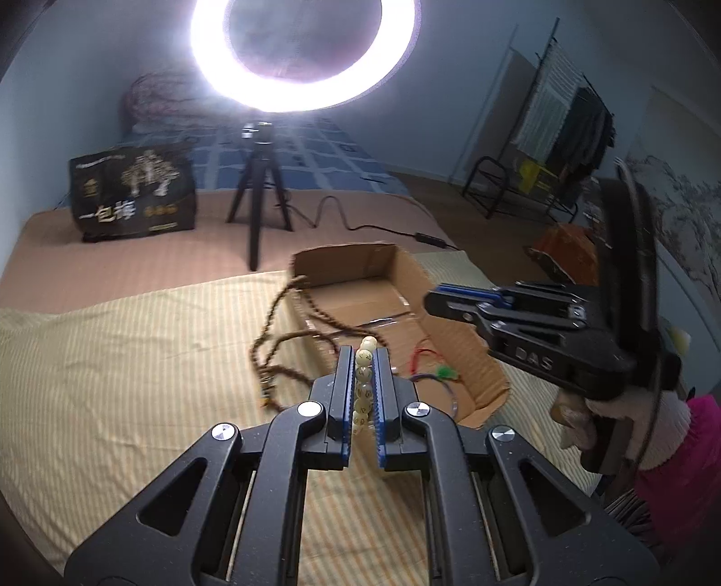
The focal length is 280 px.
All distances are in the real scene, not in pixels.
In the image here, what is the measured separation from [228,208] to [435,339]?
42.6 centimetres

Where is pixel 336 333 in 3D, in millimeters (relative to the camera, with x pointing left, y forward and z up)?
(29, 325, -58)

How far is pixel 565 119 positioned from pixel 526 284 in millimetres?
2329

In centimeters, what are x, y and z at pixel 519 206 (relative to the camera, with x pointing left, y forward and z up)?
(-150.0, 225.9, 73.9)

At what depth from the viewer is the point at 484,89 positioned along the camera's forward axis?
1.539m

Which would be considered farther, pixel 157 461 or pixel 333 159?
pixel 333 159

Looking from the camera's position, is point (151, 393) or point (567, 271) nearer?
point (151, 393)

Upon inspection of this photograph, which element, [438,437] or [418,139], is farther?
[418,139]

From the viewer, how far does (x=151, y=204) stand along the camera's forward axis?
324 millimetres

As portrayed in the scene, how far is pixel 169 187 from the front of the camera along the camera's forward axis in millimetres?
329

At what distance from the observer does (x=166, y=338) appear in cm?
25.2

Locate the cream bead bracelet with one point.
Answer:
[363,383]

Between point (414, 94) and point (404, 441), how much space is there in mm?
1948

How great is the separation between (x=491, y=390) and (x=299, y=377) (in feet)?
0.716

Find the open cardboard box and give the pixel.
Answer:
(455, 325)

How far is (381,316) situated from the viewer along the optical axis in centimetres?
36.4

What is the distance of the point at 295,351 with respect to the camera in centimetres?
29.8

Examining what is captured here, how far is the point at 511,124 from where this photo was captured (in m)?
1.806

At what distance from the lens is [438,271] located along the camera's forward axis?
1.594 feet
